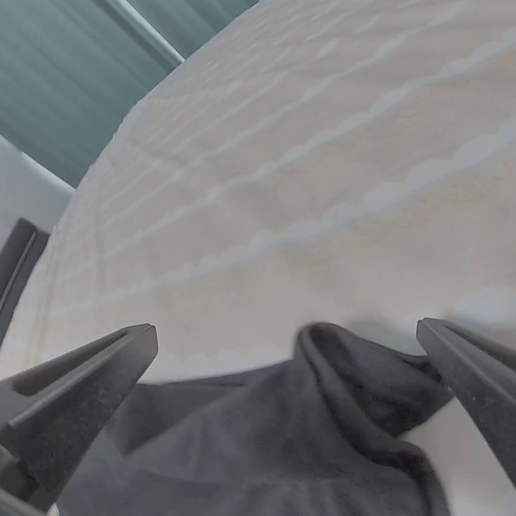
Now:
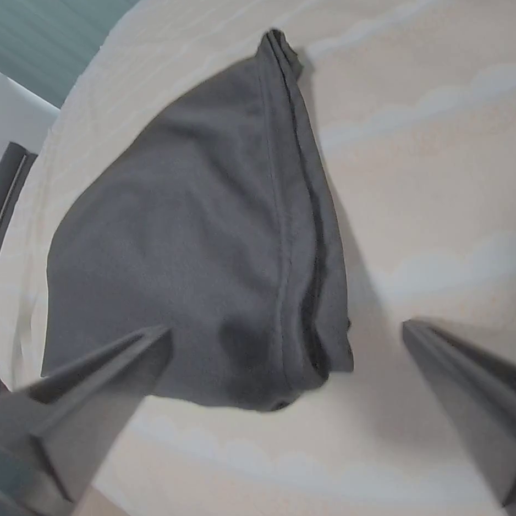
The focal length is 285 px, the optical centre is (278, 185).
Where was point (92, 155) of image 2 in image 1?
[97, 318]
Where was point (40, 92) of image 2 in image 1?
[55, 169]
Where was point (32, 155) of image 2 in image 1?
[44, 233]
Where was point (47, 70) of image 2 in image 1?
[62, 149]
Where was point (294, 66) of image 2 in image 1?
hidden
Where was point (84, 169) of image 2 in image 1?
[87, 334]
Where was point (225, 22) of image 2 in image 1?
[273, 168]
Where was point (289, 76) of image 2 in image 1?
hidden
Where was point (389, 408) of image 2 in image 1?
out of view
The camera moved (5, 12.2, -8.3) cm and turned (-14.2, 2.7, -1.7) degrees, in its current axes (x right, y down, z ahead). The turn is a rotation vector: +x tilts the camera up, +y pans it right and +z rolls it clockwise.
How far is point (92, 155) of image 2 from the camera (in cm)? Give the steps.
Match in image 1: (97, 318)
Lens distortion: too large to triangulate
Depth by eye: about 38.4 cm
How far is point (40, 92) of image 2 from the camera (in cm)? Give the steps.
Match in image 1: (55, 169)
Lens distortion: too large to triangulate
Depth by eye: about 183.3 cm
